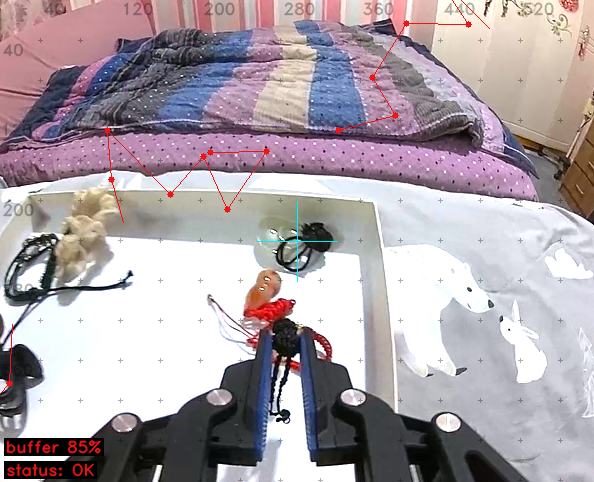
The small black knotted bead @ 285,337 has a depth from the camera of 122 mm.
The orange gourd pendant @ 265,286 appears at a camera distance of 199 mm.
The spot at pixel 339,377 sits 85 mm from the camera.
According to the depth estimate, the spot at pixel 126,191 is 220 mm from the camera.
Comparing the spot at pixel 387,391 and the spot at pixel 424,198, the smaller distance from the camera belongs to the spot at pixel 387,391.
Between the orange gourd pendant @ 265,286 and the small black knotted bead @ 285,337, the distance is 79 mm.
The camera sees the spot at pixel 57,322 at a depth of 175 mm.
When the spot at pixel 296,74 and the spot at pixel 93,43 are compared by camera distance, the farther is the spot at pixel 93,43.
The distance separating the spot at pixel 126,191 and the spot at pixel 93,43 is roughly 2141 mm.
